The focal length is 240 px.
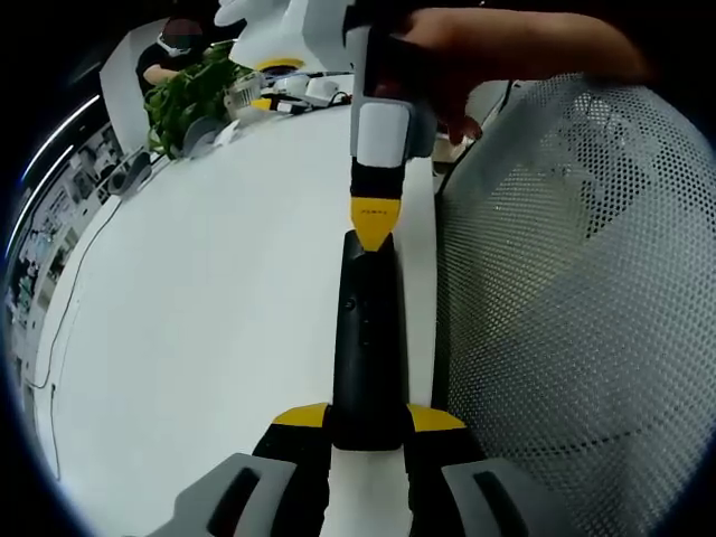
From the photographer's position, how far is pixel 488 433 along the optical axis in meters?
0.096

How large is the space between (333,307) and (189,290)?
14.0 centimetres

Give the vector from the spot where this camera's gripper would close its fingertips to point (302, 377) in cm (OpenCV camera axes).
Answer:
(-3.7, 0.5, 0.6)

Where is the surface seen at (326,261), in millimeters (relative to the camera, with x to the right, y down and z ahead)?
(-33, -18, 178)

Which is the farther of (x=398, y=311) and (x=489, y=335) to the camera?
(x=398, y=311)

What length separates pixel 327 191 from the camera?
23.0 centimetres

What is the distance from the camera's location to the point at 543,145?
0.093 metres

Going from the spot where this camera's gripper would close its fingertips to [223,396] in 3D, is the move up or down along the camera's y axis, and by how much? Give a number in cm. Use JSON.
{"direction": "down", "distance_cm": 2.3}

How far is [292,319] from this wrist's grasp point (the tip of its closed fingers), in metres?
0.063

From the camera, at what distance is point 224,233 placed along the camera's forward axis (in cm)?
20.5

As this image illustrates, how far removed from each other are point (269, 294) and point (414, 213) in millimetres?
142

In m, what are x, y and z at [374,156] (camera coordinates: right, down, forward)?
(0.002, -0.059, 0.096)

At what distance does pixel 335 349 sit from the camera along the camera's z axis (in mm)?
136

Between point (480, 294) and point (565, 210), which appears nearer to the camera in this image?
point (565, 210)

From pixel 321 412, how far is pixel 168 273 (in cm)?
22.3

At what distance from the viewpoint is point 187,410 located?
0.113 m

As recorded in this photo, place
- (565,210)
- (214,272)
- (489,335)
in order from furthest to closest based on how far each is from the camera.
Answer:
1. (214,272)
2. (489,335)
3. (565,210)

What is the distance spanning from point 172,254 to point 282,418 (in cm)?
23.9

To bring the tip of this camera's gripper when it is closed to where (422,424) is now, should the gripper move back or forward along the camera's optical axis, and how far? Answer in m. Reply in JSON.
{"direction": "back", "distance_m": 0.036}

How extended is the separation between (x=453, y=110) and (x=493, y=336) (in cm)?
13.4

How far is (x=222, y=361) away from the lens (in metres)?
0.135

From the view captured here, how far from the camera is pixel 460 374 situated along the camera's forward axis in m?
0.126

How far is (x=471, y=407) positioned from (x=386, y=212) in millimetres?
121

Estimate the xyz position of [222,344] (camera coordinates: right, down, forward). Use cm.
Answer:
(-10.6, 4.2, 14.2)

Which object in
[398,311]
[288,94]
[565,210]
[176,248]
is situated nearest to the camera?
[565,210]

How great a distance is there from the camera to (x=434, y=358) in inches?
5.40

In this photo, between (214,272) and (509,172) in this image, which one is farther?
(214,272)
